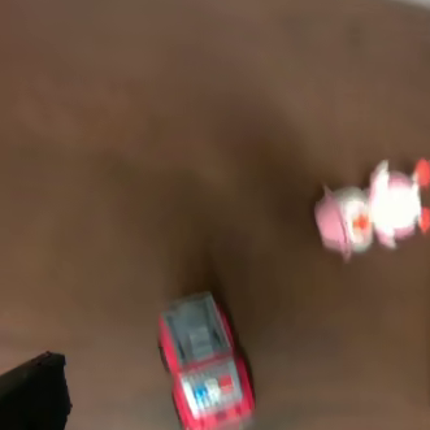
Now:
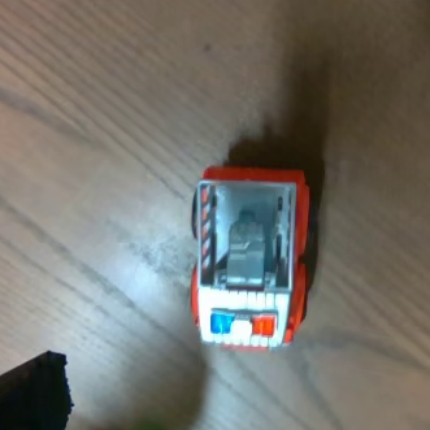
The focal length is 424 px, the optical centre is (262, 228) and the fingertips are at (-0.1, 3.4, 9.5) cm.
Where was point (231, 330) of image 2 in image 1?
[207, 388]
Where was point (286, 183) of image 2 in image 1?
[204, 294]
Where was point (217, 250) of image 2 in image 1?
[181, 342]
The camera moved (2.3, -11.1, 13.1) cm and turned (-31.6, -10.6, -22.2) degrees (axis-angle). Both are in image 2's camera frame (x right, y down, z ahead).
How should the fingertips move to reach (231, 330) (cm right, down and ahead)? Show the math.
Match in image 1: (207, 388)
Lens distortion: small
Corrected for the turn = (207, 388) rotated by (31.6, 10.6, 22.2) degrees = (278, 135)
Disparity in y = 135 - 330 = -195 px
Pixels from centre = 135 - 228 = -93 px
Depth = (focal length × move down - pixels from centre × move ahead) / disparity = (424 × (-11.1) - (-93) × 13.1) / (-195) = (-4706.4 - (-1218.3)) / (-195) = -3488.1 / (-195) = 17.9 cm
Right of the camera = (x - centre x) × depth / focal length = (231 - 262) × 17.9 / 424 = -1.3 cm
Down from the camera = (y - centre y) × depth / focal length = (330 - 228) × 17.9 / 424 = 4.3 cm
Offset = (right, down, depth) - fingertips = (-1.3, 4.3, 17.9) - (-0.1, 3.4, 9.5) = (-1.2, 0.9, 8.4) cm
Between the fingers? no
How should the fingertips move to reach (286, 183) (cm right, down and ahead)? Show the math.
Match in image 1: (204, 294)
Lens distortion: small
Corrected for the turn = (204, 294) rotated by (31.6, 10.6, 22.2) degrees = (308, 43)
Disparity in y = 43 - 183 = -140 px
Pixels from centre = 43 - 228 = -185 px
Depth = (focal length × move down - pixels from centre × move ahead) / disparity = (424 × (-11.1) - (-185) × 13.1) / (-140) = (-4706.4 - (-2423.5)) / (-140) = -2282.9 / (-140) = 16.3 cm
Right of the camera = (x - centre x) × depth / focal length = (286 - 262) × 16.3 / 424 = 0.9 cm
Down from the camera = (y - centre y) × depth / focal length = (183 - 228) × 16.3 / 424 = -1.7 cm
Offset = (right, down, depth) - fingertips = (0.9, -1.7, 16.3) - (-0.1, 3.4, 9.5) = (1.0, -5.1, 6.8) cm
Between the fingers? no
